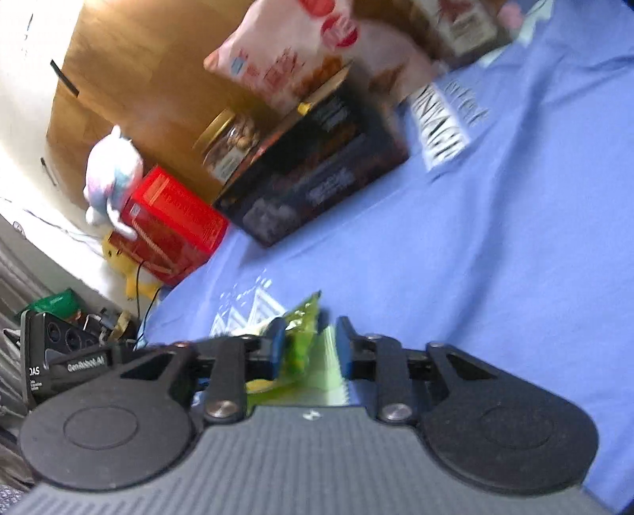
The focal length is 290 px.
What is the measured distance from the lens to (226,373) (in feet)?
0.231

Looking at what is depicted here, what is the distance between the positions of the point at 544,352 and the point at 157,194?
1.816 ft

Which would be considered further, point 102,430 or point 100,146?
point 100,146

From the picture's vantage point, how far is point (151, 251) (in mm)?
515

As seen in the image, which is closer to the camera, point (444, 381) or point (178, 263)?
point (444, 381)

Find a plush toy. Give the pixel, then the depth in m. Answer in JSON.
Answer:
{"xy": [111, 174], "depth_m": 0.408}

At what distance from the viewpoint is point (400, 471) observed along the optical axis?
0.131 ft

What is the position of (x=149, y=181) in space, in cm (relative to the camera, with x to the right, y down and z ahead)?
(-30.0, -13.8, 45.9)

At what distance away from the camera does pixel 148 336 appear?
54.9cm

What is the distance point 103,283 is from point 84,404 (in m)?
0.913

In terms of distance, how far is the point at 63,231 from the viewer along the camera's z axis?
668 millimetres

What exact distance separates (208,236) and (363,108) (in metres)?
0.384

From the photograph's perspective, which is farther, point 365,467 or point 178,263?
point 178,263

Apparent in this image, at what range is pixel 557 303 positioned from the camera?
0.315ft

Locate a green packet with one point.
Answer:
(300,337)

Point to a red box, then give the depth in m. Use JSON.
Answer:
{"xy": [170, 221], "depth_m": 0.467}

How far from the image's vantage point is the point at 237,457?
0.043m

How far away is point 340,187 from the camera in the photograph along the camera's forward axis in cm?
26.9

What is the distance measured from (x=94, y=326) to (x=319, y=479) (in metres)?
1.031

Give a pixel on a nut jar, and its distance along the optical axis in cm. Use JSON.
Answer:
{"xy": [230, 143], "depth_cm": 38.5}

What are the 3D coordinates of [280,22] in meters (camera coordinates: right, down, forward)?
(-0.038, -0.259, 0.244)
